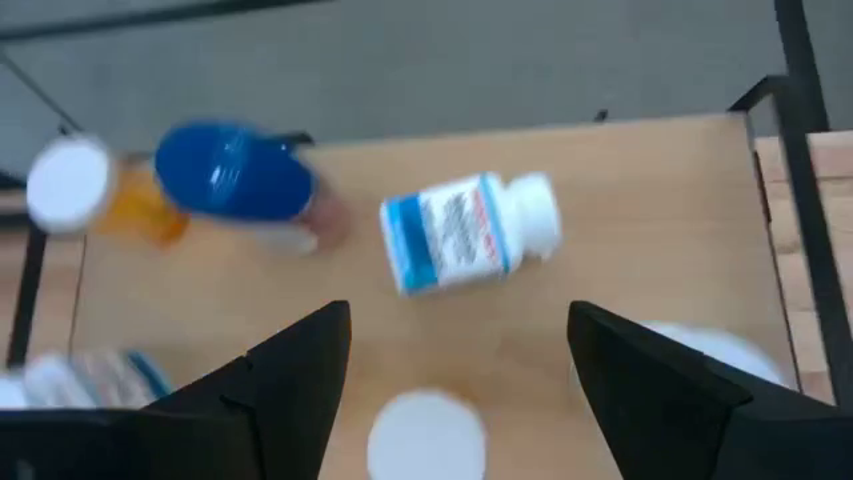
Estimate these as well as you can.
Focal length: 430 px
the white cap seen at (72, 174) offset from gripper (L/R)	Left: 18.8cm.
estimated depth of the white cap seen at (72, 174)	21.6cm.
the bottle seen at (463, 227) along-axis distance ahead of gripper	10.0cm.
